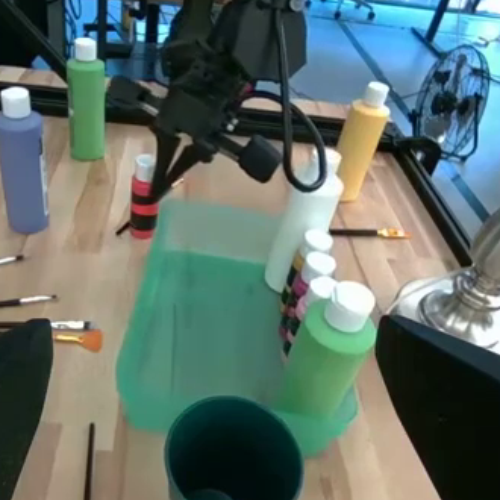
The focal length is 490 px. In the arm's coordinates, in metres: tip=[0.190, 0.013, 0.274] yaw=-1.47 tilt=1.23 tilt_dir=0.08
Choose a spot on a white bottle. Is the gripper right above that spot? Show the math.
White bottle: at (300, 217)
Where the gripper would land: below the picture
Offset right in the picture: about 0.116 m
Offset up in the picture: about 0.318 m
Picture right, in the arm's axes = (cos(yaw), sin(yaw)) = (cos(-1.47), sin(-1.47)) = (0.101, -0.995)
Picture up, in the arm's axes = (-sin(yaw), cos(yaw)) = (0.995, 0.101)
Move = offset right * picture right + offset up * picture up = 0.116 * (0.101, -0.995) + 0.318 * (0.995, 0.101) = (0.328, -0.083) m
Goal = tip + move = (0.190, 0.013) + (0.328, -0.083) = (0.518, -0.070) m
Distance to move = sqrt(0.328^2 + (-0.083)^2) = 0.338 m
Lined up (within 0.02 m)? 0.338 >= 0.02, so no
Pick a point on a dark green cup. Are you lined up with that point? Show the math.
Dark green cup: at (231, 462)
Where the gripper would land: below the picture
Offset right in the picture: about 0.040 m
Offset up in the picture: about 0.100 m
Picture right, in the arm's axes = (cos(yaw), sin(yaw)) = (cos(-1.47), sin(-1.47)) = (0.101, -0.995)
Picture up, in the arm's axes = (-sin(yaw), cos(yaw)) = (0.995, 0.101)
Move = offset right * picture right + offset up * picture up = 0.040 * (0.101, -0.995) + 0.100 * (0.995, 0.101) = (0.104, -0.030) m
Goal = tip + move = (0.190, 0.013) + (0.104, -0.030) = (0.294, -0.017) m
Distance to move = sqrt(0.104^2 + (-0.030)^2) = 0.108 m
Lined up (within 0.02 m)? 0.108 >= 0.02, so no
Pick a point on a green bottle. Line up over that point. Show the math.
Green bottle: at (328, 350)
Where the gripper would land: below the picture
Offset right in the picture: about 0.096 m
Offset up in the picture: about 0.137 m
Picture right, in the arm's axes = (cos(yaw), sin(yaw)) = (cos(-1.47), sin(-1.47)) = (0.101, -0.995)
Picture up, in the arm's axes = (-sin(yaw), cos(yaw)) = (0.995, 0.101)
Move = offset right * picture right + offset up * picture up = 0.096 * (0.101, -0.995) + 0.137 * (0.995, 0.101) = (0.146, -0.082) m
Goal = tip + move = (0.190, 0.013) + (0.146, -0.082) = (0.336, -0.069) m
Distance to move = sqrt(0.146^2 + (-0.082)^2) = 0.167 m
Lined up before the move (within 0.02 m)? 0.167 >= 0.02, so no
